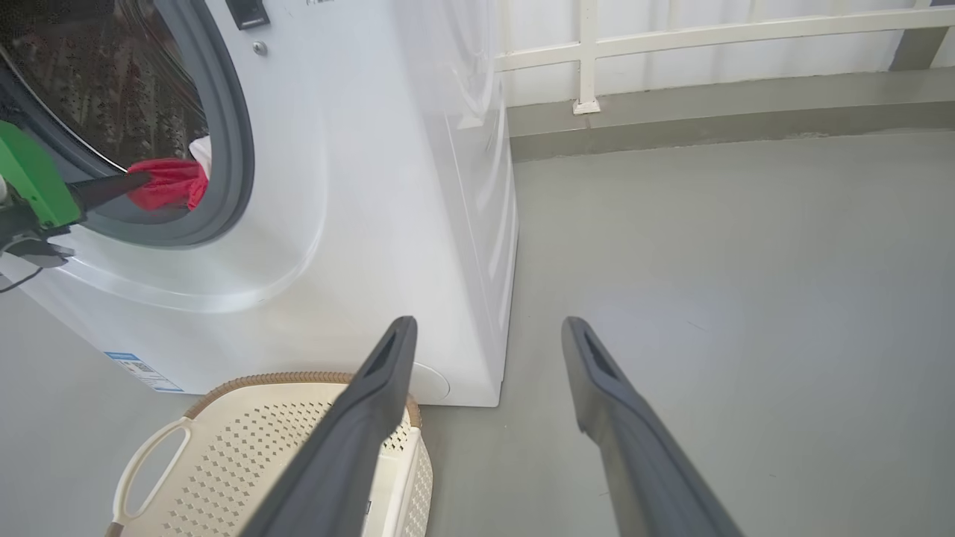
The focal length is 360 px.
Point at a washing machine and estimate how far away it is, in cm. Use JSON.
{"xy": [358, 187], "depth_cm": 25.2}
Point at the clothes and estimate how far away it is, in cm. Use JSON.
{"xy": [168, 183], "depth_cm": 34.4}
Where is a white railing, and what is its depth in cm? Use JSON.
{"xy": [589, 51], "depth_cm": 82.6}
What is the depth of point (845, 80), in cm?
86.2
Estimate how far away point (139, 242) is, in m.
0.35
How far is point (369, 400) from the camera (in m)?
0.07
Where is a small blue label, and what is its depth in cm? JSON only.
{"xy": [141, 371], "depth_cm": 51.4}
